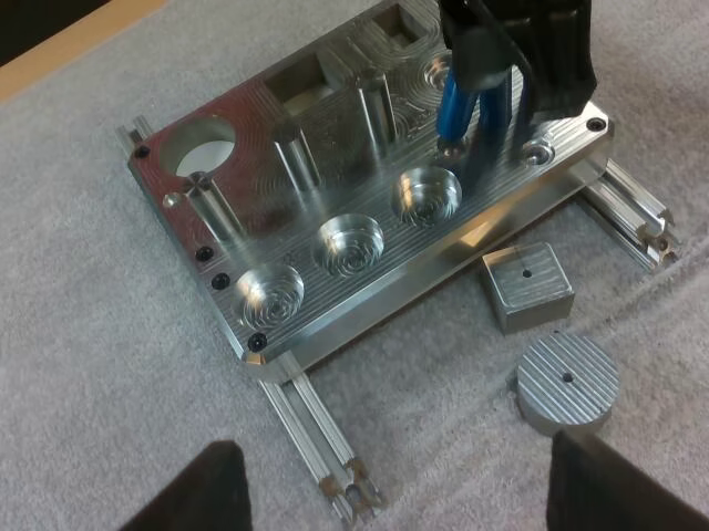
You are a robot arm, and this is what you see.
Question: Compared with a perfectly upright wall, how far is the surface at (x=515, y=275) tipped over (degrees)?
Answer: 88

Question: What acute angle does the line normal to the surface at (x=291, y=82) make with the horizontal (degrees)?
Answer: 8

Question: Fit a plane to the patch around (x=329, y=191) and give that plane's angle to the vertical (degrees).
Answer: 88

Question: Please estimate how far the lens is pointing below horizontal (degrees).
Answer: 58

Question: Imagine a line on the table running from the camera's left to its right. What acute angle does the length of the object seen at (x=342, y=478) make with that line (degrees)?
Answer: 59

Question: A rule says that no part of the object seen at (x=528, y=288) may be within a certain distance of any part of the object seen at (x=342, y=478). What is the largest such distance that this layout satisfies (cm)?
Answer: 10.5

